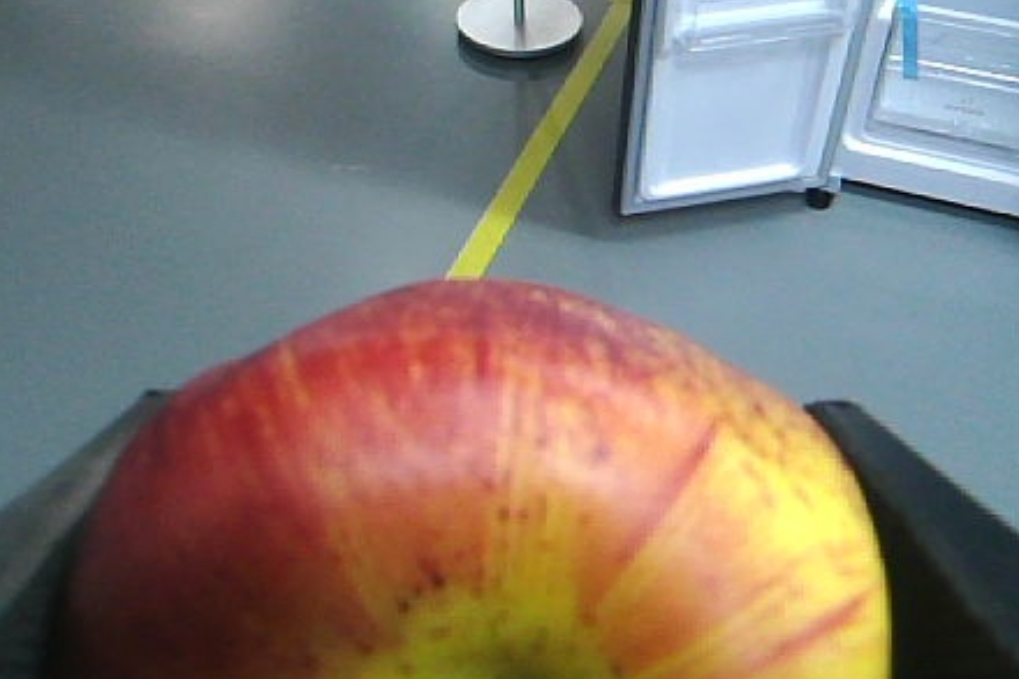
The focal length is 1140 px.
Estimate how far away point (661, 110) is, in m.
1.767
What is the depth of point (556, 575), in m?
0.084
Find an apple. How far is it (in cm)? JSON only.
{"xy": [480, 531], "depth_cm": 8.4}
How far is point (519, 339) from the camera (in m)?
0.094
